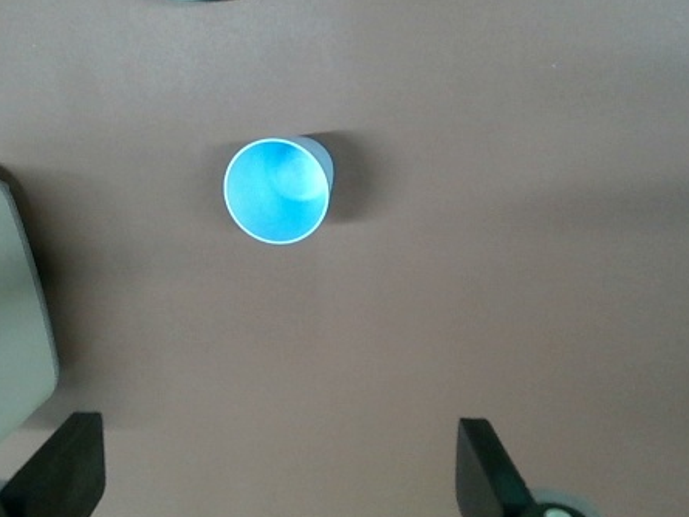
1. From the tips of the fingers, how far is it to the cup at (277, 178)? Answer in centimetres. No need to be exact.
36cm
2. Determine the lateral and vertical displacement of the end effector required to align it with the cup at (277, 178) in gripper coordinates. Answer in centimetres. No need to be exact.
left by 3cm / up by 7cm
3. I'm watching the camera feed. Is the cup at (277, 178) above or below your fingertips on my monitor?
above
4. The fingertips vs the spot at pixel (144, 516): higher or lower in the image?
higher
